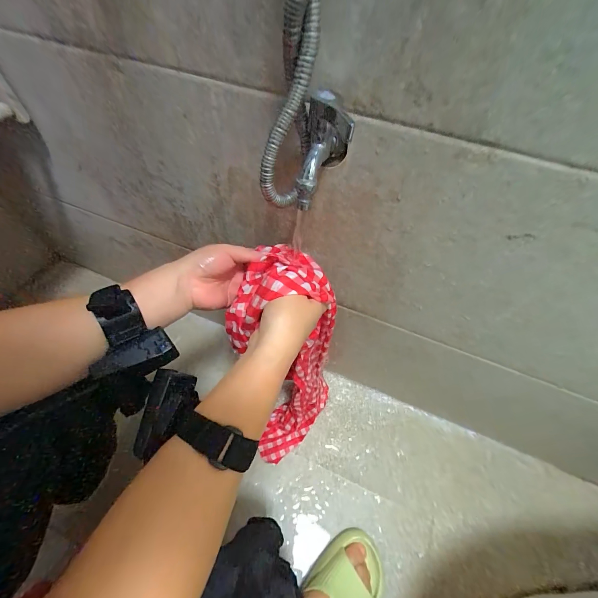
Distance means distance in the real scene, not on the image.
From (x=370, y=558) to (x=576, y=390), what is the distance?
441 mm

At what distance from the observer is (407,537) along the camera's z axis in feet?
1.808

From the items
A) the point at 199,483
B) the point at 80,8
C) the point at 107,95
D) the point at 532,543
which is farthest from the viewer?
the point at 532,543

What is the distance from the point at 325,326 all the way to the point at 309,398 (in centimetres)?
19.5

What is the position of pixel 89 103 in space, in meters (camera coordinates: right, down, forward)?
(-0.297, -0.277, 0.408)

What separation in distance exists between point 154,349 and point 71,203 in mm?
559

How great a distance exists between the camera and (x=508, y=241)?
11.77 inches

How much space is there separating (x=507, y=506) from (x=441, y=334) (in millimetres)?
418

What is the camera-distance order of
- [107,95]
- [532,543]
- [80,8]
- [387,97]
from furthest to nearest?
1. [532,543]
2. [107,95]
3. [80,8]
4. [387,97]

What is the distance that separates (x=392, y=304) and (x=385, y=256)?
0.320 ft

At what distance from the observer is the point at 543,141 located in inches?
8.95

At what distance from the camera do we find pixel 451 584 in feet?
1.694

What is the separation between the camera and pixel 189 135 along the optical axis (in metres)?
0.378

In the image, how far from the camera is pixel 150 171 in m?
0.452

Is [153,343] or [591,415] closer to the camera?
[153,343]

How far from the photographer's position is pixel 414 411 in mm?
684

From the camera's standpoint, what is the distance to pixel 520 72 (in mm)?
203

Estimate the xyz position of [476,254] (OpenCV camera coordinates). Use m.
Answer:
(0.201, -0.050, 0.324)

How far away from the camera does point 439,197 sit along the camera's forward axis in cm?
28.7

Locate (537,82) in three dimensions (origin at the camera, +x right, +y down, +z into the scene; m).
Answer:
(0.171, -0.155, 0.205)

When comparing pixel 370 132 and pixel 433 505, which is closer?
pixel 370 132

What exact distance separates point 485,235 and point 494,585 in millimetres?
635

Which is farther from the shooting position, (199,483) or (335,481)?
(335,481)
